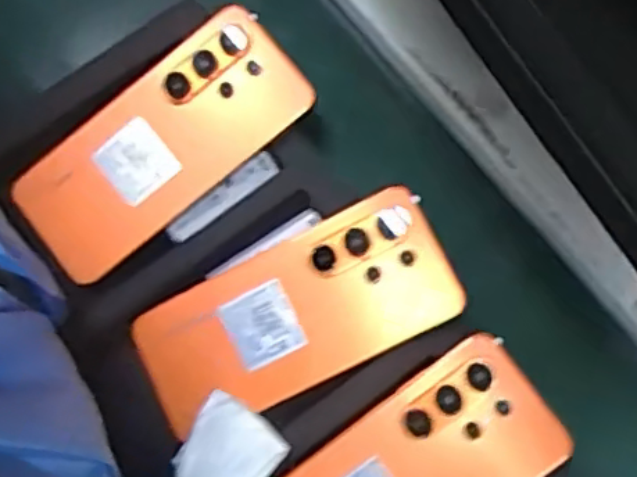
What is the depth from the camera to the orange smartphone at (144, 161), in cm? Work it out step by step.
Opposite edges: (43, 244), (279, 47)
True span parallel to the image plane: about 17.3 cm
Span in pixels = sqrt((279 - 43)^2 + (244 - 47)^2) = 307 px
Focal length: about 780 px
Distance = focal length * true span / span in pixels = 780 * 17.3 / 307 = 44.0 cm
